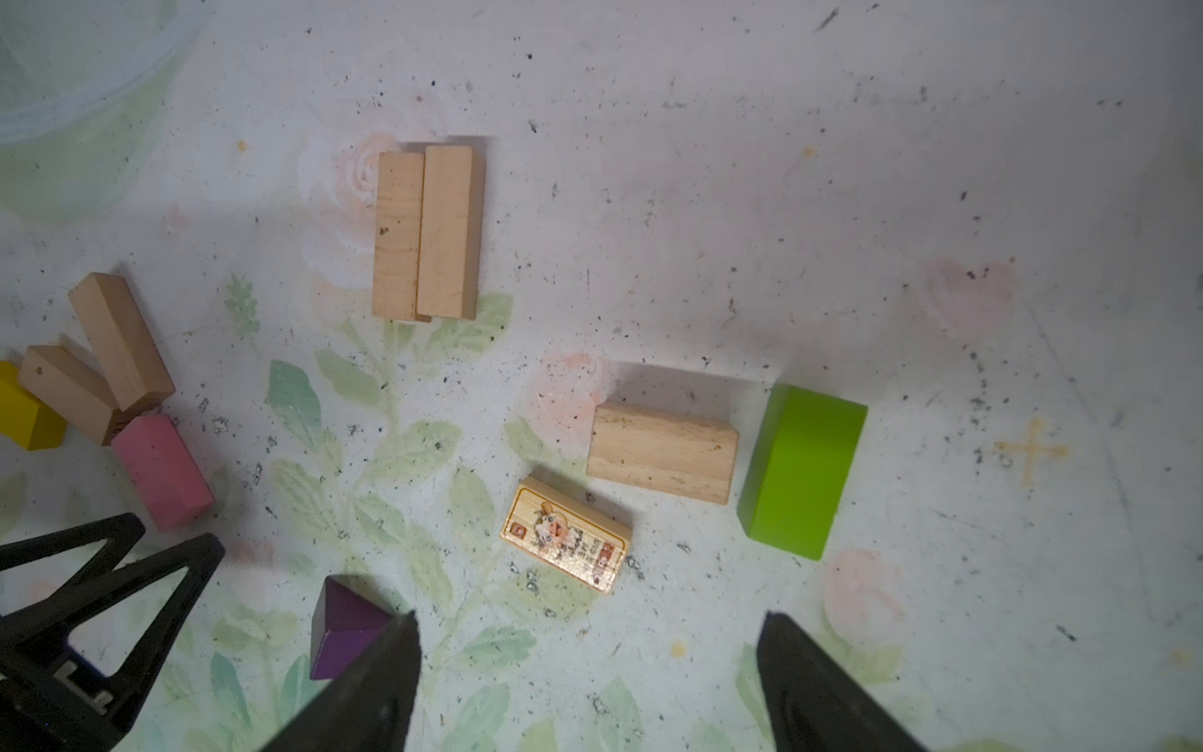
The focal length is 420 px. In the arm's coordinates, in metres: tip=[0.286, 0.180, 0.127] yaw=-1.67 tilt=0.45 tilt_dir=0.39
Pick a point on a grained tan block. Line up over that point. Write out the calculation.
Grained tan block: at (661, 453)
Going straight down, the gripper lands at: (636, 488)
Gap right in the picture ≈ 0.013 m
Gap up in the picture ≈ 0.022 m
Picture right, in the arm's axes = (cos(yaw), sin(yaw)) = (cos(-1.67), sin(-1.67)) = (-0.099, -0.995)
Picture up, in the arm's axes = (-sin(yaw), cos(yaw)) = (0.995, -0.099)
Move = gap right · picture right + gap up · picture up = 0.013 · (-0.099, -0.995) + 0.022 · (0.995, -0.099) = (0.021, -0.015) m
Goal = tip + move = (0.286, 0.180) + (0.021, -0.015) = (0.307, 0.165) m
Length of the move = √(0.021² + (-0.015)²) = 0.026 m
Lined up to begin with (within 0.02 m)? 0.026 ≥ 0.02, so no
